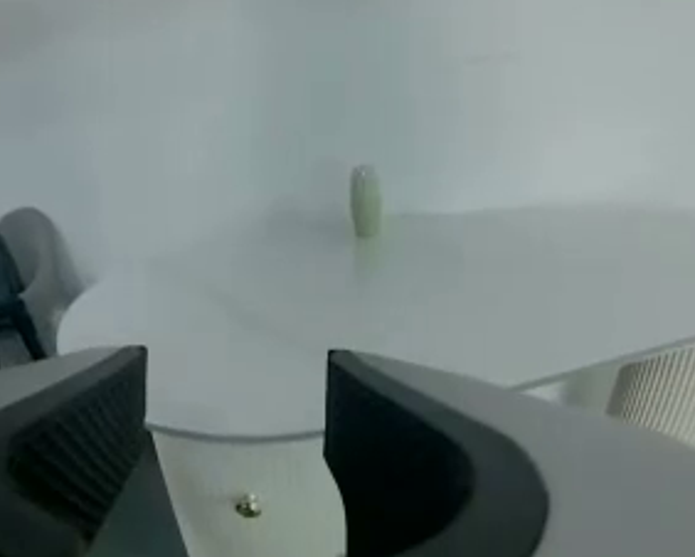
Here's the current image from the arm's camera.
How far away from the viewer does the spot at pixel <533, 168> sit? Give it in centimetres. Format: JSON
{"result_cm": 80}
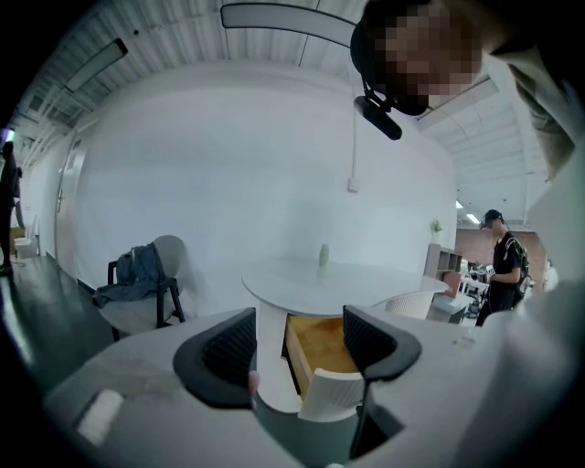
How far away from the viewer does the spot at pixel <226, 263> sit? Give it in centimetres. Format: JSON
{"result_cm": 83}
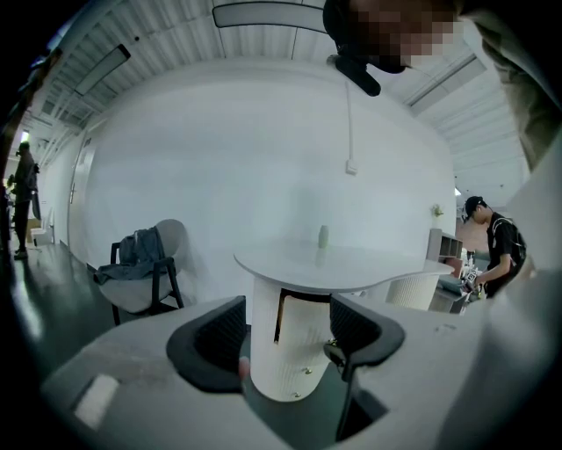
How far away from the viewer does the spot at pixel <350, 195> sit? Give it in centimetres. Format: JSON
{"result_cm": 89}
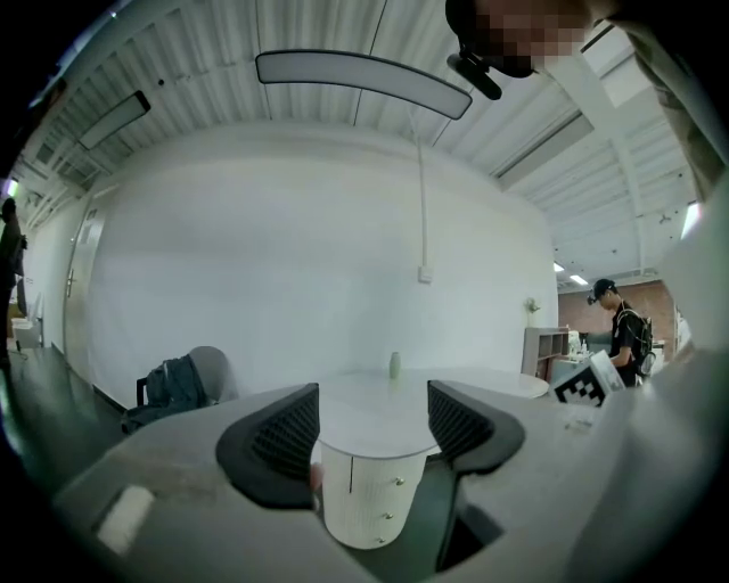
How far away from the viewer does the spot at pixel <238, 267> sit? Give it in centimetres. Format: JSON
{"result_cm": 82}
